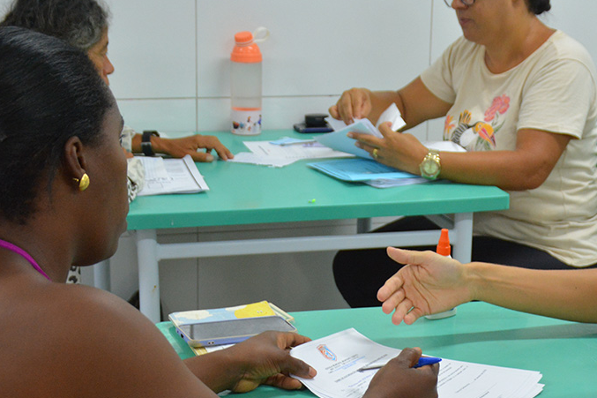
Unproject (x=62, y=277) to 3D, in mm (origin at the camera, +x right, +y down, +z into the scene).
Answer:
(-260, 88, 1063)

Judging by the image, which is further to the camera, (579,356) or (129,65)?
(129,65)

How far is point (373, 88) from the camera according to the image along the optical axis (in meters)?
3.20

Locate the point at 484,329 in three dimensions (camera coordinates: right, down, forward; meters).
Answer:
(0.31, 0.21, 1.50)

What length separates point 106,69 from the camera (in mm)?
2460

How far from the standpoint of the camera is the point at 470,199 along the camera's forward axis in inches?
91.3

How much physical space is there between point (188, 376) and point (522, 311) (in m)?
0.77

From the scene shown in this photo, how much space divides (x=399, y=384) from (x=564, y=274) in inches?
19.9

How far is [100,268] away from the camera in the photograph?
2.65 metres

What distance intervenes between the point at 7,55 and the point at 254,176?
1.53m

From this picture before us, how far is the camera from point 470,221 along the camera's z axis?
93.5 inches

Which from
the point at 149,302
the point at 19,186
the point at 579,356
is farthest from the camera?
the point at 149,302

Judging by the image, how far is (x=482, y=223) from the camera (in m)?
2.67

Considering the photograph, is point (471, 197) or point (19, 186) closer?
point (19, 186)

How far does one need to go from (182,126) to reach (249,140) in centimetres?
26

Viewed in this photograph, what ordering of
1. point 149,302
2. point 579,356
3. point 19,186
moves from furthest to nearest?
1. point 149,302
2. point 579,356
3. point 19,186

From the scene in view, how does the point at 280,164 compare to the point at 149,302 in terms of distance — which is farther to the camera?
the point at 280,164

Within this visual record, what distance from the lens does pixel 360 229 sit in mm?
3170

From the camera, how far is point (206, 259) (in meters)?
3.22

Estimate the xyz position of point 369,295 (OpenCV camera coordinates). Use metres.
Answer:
(0.21, 0.29, 2.75)

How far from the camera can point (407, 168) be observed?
2.48 metres

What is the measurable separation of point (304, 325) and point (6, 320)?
67cm

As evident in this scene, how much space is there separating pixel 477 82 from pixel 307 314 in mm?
1433
